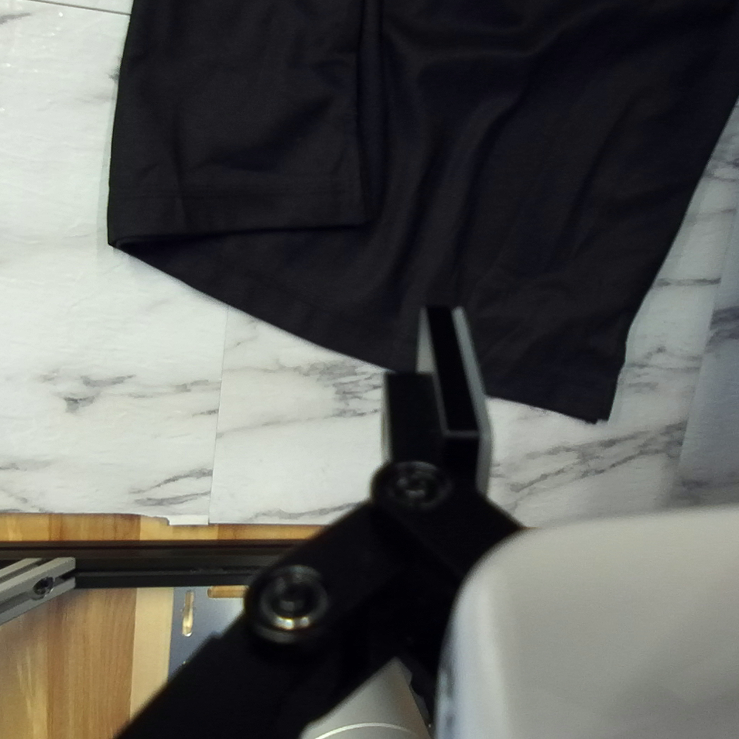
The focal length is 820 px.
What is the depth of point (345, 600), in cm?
9.6
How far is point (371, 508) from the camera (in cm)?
10.7
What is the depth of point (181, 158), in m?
0.421
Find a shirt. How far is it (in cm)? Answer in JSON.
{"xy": [538, 136], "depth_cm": 46.4}
